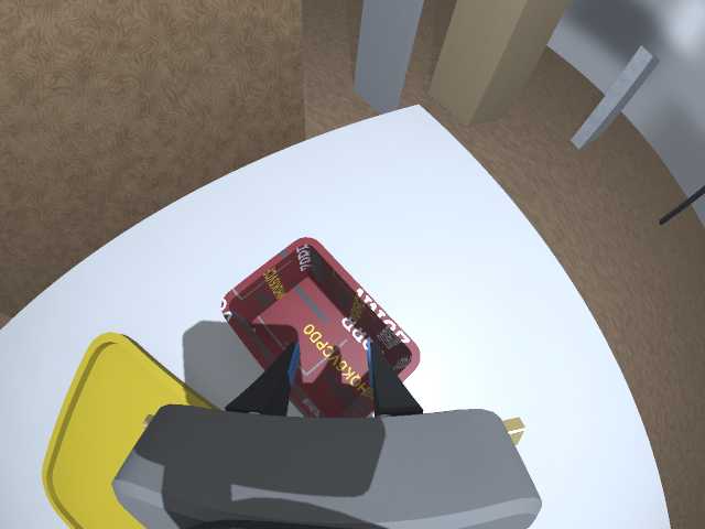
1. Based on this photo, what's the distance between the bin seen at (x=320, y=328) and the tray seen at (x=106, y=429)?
approx. 7.6 in
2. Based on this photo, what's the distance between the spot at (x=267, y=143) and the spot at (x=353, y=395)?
approx. 25.5 in
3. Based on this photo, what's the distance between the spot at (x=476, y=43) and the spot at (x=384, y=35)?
approx. 20.0 in
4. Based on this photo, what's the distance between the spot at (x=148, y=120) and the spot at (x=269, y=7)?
approx. 11.8 in
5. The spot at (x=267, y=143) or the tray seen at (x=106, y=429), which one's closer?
the tray seen at (x=106, y=429)
